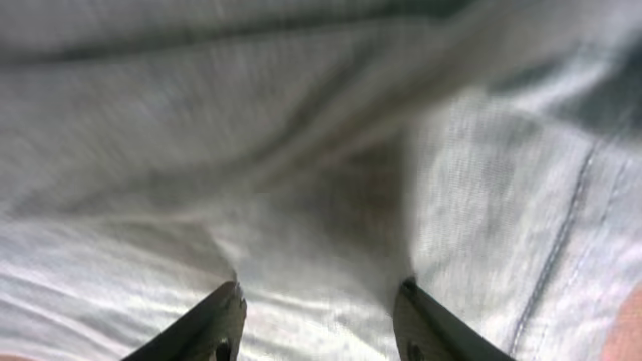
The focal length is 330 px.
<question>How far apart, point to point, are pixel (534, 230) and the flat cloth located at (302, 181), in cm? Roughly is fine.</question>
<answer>Going straight from pixel (534, 230) to the flat cloth located at (302, 181) covers 6 cm.</answer>
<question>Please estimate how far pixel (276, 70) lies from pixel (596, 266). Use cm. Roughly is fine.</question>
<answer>From pixel (276, 70) to pixel (596, 266) it is 9 cm.</answer>
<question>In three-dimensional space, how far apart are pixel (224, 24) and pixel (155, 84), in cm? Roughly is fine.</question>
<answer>Measured in 3D, the distance from pixel (224, 24) to pixel (155, 84) is 2 cm.</answer>
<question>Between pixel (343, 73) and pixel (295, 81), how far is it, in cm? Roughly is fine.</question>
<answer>The direct distance between pixel (295, 81) and pixel (343, 73) works out to 1 cm.</answer>
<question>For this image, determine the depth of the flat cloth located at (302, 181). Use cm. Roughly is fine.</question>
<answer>The distance between the lens and the flat cloth located at (302, 181) is 8 cm.</answer>
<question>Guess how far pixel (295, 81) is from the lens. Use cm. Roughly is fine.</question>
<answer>The camera is separated from pixel (295, 81) by 7 cm.</answer>
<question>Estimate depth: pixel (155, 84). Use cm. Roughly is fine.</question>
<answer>Pixel (155, 84) has a depth from the camera of 7 cm.</answer>
